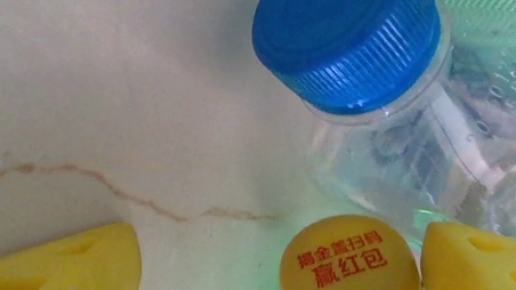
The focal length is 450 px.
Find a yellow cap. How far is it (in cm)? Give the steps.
Location: (348, 274)
Opposite edges: (281, 284), (419, 284)
Size in the image = 419 - 281 = 138 px
True size: about 2.7 cm
Distance = focal length * true size / size in the image = 450 * 2.7 / 138 = 8.8 cm
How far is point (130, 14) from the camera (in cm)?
8.3
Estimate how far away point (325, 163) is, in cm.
12.1
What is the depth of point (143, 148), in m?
0.090
